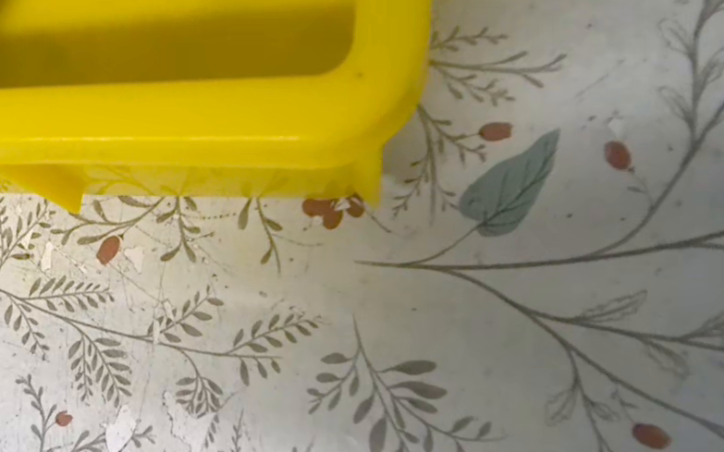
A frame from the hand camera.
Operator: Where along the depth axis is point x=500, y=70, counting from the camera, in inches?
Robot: about 8.5 inches
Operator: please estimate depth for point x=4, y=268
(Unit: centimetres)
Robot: about 21.1 centimetres
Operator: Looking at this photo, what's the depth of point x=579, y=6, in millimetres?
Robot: about 217 millimetres
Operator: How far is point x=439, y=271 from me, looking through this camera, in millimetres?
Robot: about 204 millimetres
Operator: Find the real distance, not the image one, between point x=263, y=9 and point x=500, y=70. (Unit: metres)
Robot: about 0.075 metres
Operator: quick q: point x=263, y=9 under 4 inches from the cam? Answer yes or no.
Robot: no
